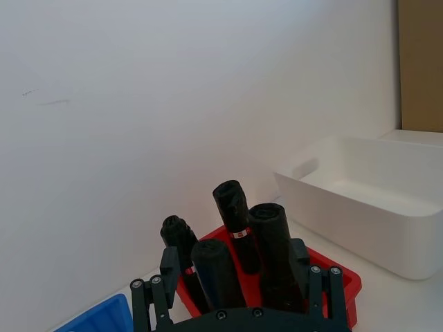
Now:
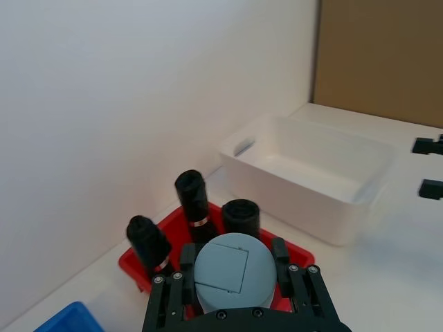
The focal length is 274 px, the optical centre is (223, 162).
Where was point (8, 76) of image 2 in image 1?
[92, 102]
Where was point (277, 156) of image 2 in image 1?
[347, 182]
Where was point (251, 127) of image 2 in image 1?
[313, 149]
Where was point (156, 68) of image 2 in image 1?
[211, 94]
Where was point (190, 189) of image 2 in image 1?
[225, 195]
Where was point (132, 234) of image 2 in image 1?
[164, 230]
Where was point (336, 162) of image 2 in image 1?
[416, 184]
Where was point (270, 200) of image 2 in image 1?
[326, 222]
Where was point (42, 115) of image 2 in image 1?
[114, 132]
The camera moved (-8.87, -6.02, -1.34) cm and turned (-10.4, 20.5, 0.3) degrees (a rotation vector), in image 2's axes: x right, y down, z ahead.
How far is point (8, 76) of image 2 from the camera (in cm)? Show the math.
In image 1: (92, 102)
Lens distortion: small
Corrected for the turn = (92, 102) rotated by (10.4, -20.5, -0.3) degrees = (-80, 19)
Parallax in x = -80 - 8 = -88 px
Pixels from centre = -80 - 223 = -303 px
Depth = (focal length * move right - pixels from centre * move ahead) / parallax = (274 * (-8.87) - (-303) * (-1.34)) / (-88) = (-2430.38 - 406.02) / (-88) = -2836.4 / (-88) = 32.2 cm
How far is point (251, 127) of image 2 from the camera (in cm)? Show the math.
In image 1: (313, 149)
Lens distortion: small
Corrected for the turn = (313, 149) rotated by (10.4, -20.5, -0.3) degrees = (212, 99)
Parallax in x = 212 - 251 = -39 px
Pixels from centre = 212 - 223 = -11 px
Depth = (focal length * move right - pixels from centre * move ahead) / parallax = (274 * (-8.87) - (-11) * (-1.34)) / (-39) = (-2430.38 - 14.74) / (-39) = -2445.12 / (-39) = 62.7 cm
